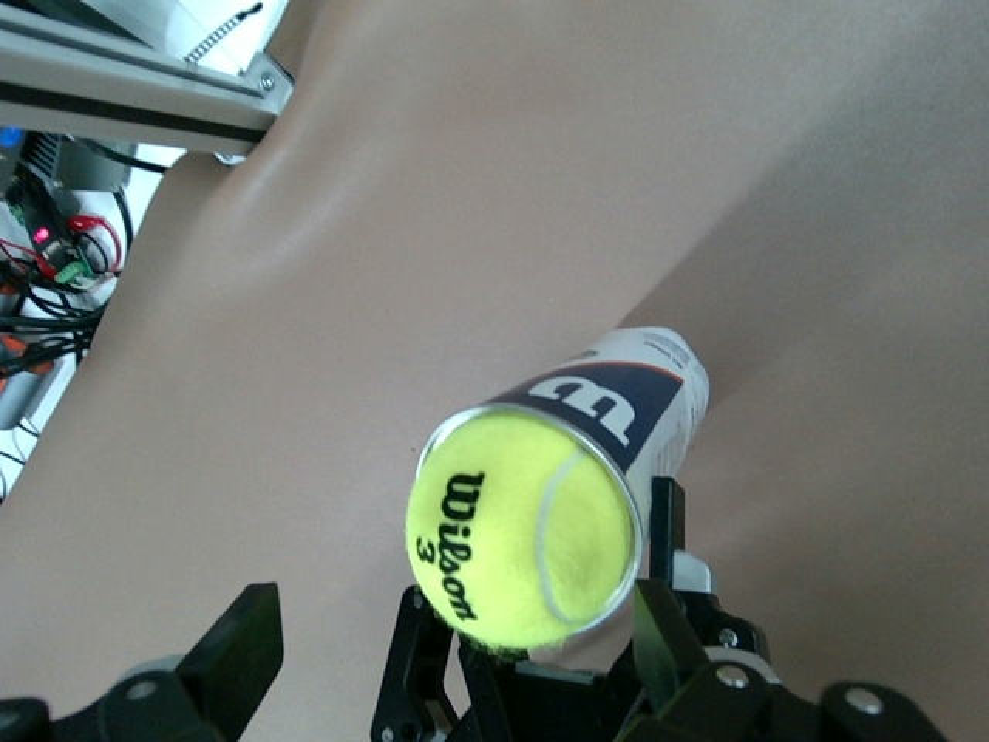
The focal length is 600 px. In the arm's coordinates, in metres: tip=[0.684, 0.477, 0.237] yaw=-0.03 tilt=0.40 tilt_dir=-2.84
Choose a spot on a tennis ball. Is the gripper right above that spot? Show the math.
Tennis ball: at (519, 540)
Where the gripper would land: (458, 591)
Error right in the image ≈ 0.017 m
Error up in the image ≈ 0.019 m
Image right, in the arm's axes = (cos(yaw), sin(yaw)) = (cos(-0.03), sin(-0.03)) = (1.000, -0.030)
Image up, in the arm's axes = (-sin(yaw), cos(yaw)) = (0.030, 1.000)
Move = error right × image right + error up × image up = 0.017 × (1.000, -0.030) + 0.019 × (0.030, 1.000) = (0.018, 0.018) m
Target = tip + move = (0.684, 0.477) + (0.018, 0.018) = (0.702, 0.495) m
Length of the move = √(0.018² + 0.018²) = 0.025 m
Lined up (within 0.02 m)? 0.025 ≥ 0.02, so no
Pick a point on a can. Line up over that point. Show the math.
Can: at (629, 398)
Where the gripper would land: (458, 591)
Error right in the image ≈ 0.032 m
Error up in the image ≈ 0.037 m
Image right, in the arm's axes = (cos(yaw), sin(yaw)) = (cos(-0.03), sin(-0.03)) = (1.000, -0.030)
Image up, in the arm's axes = (-sin(yaw), cos(yaw)) = (0.030, 1.000)
Move = error right × image right + error up × image up = 0.032 × (1.000, -0.030) + 0.037 × (0.030, 1.000) = (0.033, 0.036) m
Target = tip + move = (0.684, 0.477) + (0.033, 0.036) = (0.717, 0.513) m
Length of the move = √(0.033² + 0.036²) = 0.049 m
Already lined up (within 0.02 m)? 0.049 ≥ 0.02, so no
